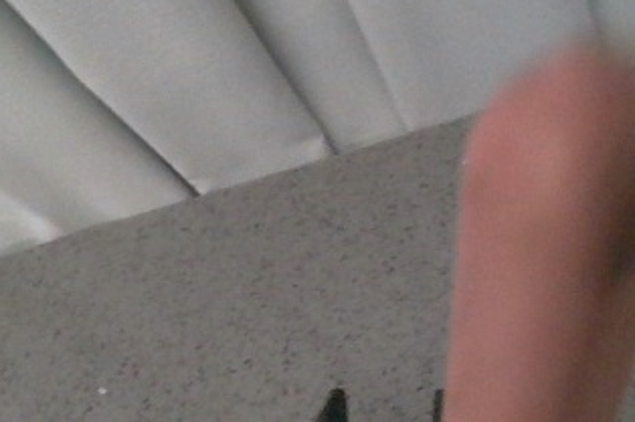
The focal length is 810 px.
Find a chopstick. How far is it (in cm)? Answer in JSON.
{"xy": [547, 364], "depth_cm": 4.5}
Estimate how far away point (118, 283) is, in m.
0.44
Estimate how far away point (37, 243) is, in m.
0.49
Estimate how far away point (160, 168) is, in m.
0.43
